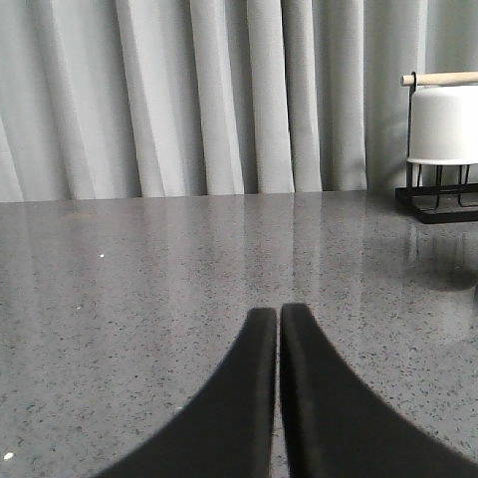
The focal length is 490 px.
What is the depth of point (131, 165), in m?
0.803
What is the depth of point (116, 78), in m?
0.769
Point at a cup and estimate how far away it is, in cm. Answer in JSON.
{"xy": [450, 115], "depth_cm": 55.4}
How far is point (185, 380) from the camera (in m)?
0.322
